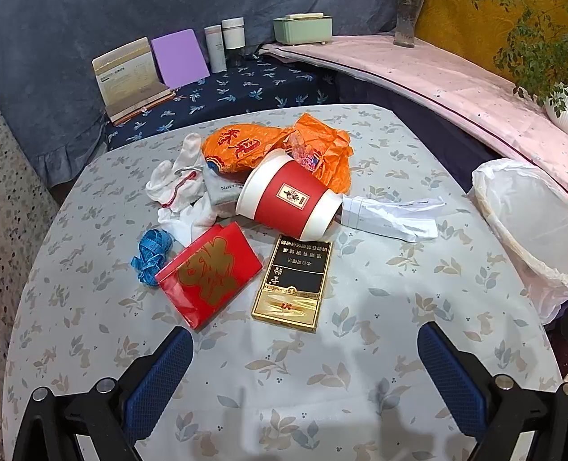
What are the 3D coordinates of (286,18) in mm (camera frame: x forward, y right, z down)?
(765, -5, -758)

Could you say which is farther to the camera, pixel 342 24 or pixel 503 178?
pixel 342 24

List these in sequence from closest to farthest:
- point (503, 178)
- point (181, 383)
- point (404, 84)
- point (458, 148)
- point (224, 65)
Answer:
point (181, 383) < point (503, 178) < point (404, 84) < point (458, 148) < point (224, 65)

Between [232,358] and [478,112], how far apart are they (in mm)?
594

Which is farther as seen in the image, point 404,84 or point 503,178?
point 404,84

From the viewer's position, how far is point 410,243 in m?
0.274

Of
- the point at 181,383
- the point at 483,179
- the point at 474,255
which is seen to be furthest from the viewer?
the point at 483,179

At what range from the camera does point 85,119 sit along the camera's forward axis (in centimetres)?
70.1

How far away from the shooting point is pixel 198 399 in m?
0.189

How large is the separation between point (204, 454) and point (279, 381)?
0.092 meters

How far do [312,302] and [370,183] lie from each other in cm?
18.7

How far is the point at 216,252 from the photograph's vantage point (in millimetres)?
240

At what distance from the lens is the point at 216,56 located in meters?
0.852

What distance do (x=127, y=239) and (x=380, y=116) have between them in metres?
0.481

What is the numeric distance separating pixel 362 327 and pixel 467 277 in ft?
0.427

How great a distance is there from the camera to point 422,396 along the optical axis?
0.171m

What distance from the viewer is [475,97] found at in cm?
50.3

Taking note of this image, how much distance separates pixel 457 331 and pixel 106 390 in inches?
10.20

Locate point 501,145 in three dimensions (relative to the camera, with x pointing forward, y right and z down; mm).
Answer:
(381, 405, -170)

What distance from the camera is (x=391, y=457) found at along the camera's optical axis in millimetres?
142

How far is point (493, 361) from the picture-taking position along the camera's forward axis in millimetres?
174

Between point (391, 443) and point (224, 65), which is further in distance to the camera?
point (224, 65)

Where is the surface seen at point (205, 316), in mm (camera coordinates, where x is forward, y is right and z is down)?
(231, -71, 76)
